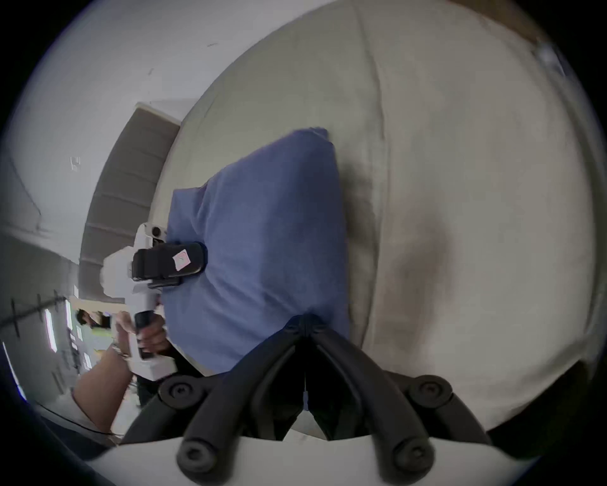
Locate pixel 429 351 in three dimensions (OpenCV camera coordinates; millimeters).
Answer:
(75, 64, 77)

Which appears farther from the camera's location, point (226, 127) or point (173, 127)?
point (173, 127)

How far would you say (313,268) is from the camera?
108 mm

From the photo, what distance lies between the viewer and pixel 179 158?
0.458 m

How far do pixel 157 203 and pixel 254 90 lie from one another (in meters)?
0.576

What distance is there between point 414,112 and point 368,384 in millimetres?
173

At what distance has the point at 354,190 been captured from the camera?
0.391 ft

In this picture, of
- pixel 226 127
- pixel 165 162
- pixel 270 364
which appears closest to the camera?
pixel 270 364

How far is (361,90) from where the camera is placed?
0.414ft

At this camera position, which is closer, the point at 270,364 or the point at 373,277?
the point at 270,364

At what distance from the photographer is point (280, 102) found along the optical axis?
0.191m

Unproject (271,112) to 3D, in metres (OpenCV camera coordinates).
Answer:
(-0.042, -0.175, 0.196)

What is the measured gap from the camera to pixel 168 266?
14.9 cm

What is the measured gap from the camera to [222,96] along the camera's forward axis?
37.1cm

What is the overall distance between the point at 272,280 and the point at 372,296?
0.065 metres

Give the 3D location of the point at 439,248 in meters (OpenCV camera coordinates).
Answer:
(0.079, 0.003, 0.085)

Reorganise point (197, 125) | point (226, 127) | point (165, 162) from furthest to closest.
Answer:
point (165, 162)
point (197, 125)
point (226, 127)

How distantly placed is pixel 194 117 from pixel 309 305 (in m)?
0.838

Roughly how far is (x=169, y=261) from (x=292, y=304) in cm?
13.7

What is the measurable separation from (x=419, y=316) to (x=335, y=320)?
0.052 meters

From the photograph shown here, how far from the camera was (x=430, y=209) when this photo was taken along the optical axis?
0.296 ft

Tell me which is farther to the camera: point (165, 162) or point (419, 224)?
point (165, 162)

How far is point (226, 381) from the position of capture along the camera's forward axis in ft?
0.157
